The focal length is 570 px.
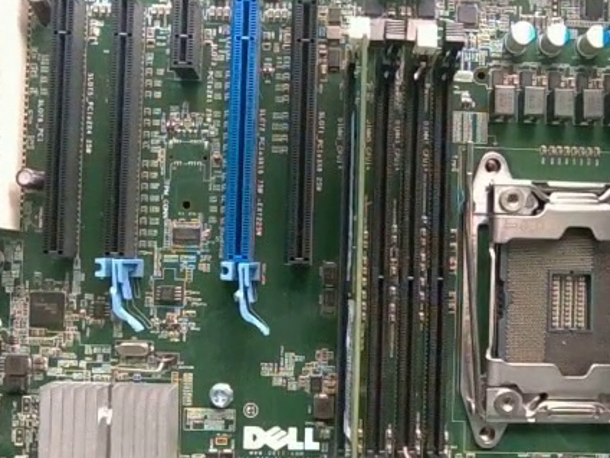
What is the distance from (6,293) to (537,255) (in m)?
0.19

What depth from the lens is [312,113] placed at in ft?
0.65

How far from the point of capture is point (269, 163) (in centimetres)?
20.2

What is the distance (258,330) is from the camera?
0.647ft

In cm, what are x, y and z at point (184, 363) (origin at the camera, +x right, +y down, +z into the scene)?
(-4.2, 4.7, 19.6)

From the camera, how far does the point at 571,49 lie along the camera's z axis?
20.4 cm

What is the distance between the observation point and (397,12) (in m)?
0.21

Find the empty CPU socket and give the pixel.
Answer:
(573, 293)

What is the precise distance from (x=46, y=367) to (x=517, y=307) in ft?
0.54

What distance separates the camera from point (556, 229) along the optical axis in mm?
190

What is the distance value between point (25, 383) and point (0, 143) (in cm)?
8.2

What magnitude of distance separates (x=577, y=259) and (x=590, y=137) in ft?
0.15

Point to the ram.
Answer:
(353,244)

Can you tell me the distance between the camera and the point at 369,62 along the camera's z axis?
201 mm

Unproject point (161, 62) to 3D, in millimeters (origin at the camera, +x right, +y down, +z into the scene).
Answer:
(-50, -59, 206)

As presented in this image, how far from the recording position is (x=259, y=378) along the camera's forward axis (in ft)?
0.64
